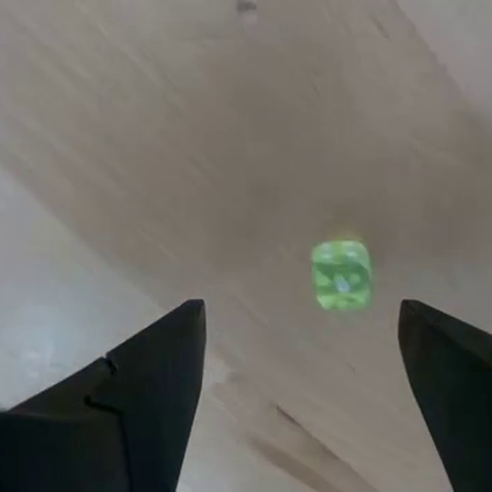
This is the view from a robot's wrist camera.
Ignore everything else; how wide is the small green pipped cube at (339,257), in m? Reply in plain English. The small green pipped cube at (339,257) is approximately 0.015 metres in width.
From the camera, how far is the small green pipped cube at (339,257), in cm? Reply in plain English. Looking through the camera, the small green pipped cube at (339,257) is about 11.4 centimetres away.
